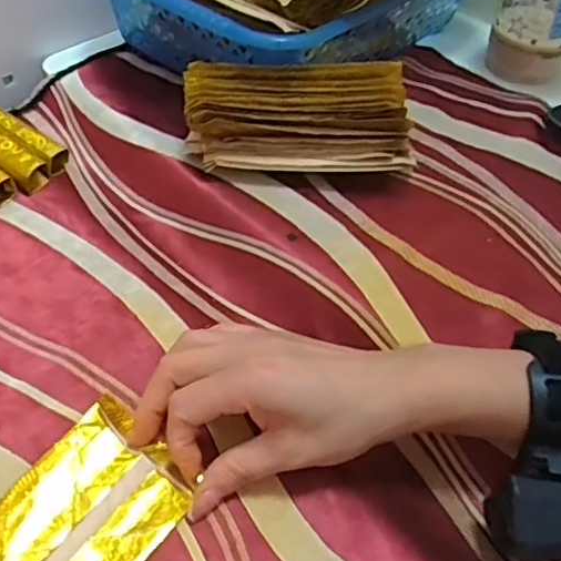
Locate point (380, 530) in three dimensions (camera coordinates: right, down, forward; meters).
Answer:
(0.048, 0.121, 0.317)

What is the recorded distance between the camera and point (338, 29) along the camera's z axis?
447mm

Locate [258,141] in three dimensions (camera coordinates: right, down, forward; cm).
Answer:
(-1.6, -10.1, 45.7)

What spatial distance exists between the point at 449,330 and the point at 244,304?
4.99 inches

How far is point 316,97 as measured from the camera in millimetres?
437

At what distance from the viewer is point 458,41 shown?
2.024ft

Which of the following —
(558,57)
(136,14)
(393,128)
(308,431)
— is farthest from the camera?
(558,57)

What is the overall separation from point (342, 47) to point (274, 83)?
7.8 centimetres

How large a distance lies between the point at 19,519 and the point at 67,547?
0.088 feet

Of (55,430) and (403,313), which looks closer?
(55,430)

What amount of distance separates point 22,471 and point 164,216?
0.201 metres

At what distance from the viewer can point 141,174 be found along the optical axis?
0.474 meters

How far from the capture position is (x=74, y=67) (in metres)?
0.535

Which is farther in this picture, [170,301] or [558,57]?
[558,57]

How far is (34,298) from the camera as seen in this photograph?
1.279ft

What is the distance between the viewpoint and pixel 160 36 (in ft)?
1.654

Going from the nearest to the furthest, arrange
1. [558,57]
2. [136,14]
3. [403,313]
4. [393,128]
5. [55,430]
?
[55,430]
[403,313]
[393,128]
[136,14]
[558,57]

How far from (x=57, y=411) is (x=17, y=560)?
77mm

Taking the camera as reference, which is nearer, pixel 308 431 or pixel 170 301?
pixel 308 431

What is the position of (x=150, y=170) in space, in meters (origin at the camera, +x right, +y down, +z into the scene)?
(-0.098, -0.083, 0.474)

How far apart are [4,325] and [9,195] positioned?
0.379 feet

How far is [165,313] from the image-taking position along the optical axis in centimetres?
38.5

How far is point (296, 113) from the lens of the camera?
0.429 m
